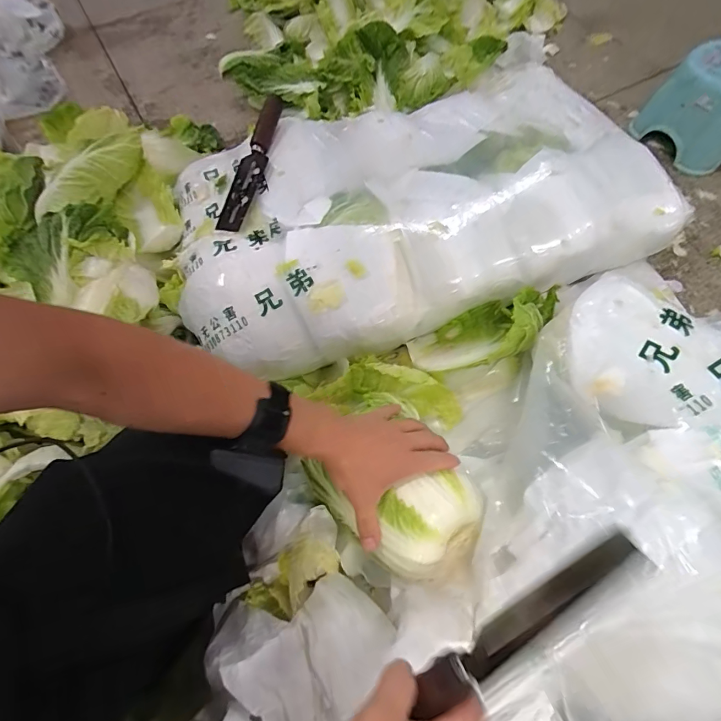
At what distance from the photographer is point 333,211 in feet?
2.042

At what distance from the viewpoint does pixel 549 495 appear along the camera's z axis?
0.456m

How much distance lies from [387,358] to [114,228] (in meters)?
0.487

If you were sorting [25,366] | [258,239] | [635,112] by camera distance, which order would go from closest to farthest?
[25,366]
[258,239]
[635,112]

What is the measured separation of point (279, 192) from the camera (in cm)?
64.5

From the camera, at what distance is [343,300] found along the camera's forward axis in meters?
0.588

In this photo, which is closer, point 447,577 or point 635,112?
point 447,577

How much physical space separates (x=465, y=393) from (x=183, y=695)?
562mm

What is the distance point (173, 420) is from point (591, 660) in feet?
1.459

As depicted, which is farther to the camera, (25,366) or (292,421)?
(292,421)

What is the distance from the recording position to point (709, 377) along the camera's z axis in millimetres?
463

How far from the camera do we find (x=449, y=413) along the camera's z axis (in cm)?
62.1

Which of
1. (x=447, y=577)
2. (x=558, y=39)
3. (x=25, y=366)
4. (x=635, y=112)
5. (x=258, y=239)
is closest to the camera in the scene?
(x=25, y=366)

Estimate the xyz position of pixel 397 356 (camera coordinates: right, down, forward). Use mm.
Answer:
(62, -6, 687)

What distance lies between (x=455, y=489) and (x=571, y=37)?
1.362 meters

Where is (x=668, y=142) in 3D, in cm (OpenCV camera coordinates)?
(72.2, -51.0, 97.0)

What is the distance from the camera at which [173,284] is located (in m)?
0.668

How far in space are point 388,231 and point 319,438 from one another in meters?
0.347

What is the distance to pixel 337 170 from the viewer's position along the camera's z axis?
2.174ft

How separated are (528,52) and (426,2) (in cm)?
29.2

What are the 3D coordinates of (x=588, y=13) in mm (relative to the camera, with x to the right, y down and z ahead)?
(660, -1006, 1202)

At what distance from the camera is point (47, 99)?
102.3cm

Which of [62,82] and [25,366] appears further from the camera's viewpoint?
[62,82]
